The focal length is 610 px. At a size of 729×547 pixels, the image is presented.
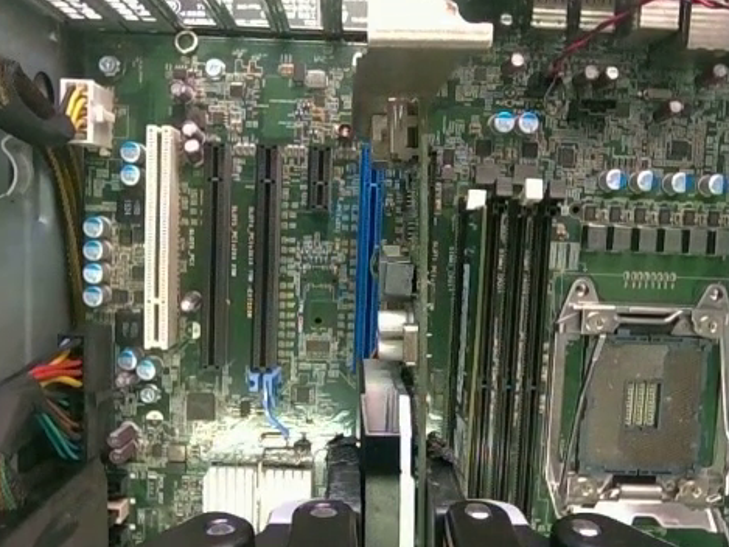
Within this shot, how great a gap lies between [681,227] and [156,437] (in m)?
0.232

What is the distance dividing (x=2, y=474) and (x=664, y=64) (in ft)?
0.905

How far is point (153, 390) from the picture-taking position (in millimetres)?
248

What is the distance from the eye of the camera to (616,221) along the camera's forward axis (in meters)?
0.249

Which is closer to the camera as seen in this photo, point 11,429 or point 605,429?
point 11,429

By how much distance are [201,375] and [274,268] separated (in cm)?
5.4

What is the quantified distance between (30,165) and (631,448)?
0.255 metres

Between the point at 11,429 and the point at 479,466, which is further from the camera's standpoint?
the point at 479,466

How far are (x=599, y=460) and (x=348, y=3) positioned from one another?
0.204m

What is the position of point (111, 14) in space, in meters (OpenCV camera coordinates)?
(-0.092, -0.094, 0.219)

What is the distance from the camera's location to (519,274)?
0.248 metres

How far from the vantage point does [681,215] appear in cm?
25.0

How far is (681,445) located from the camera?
0.840ft

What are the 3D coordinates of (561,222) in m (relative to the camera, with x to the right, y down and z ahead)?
(0.080, -0.020, 0.248)

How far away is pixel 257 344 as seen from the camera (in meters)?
0.247

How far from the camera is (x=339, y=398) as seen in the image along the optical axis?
0.828 feet

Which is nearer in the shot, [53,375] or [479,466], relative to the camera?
[53,375]

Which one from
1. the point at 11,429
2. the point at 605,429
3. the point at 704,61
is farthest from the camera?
the point at 605,429

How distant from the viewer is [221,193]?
0.794ft

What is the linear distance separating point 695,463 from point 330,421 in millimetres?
154

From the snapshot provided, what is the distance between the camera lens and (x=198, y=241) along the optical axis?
0.245 meters

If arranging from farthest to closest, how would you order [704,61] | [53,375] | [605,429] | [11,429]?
[605,429]
[704,61]
[53,375]
[11,429]

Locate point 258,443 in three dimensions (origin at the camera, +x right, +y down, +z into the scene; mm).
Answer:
(-44, 70, 253)
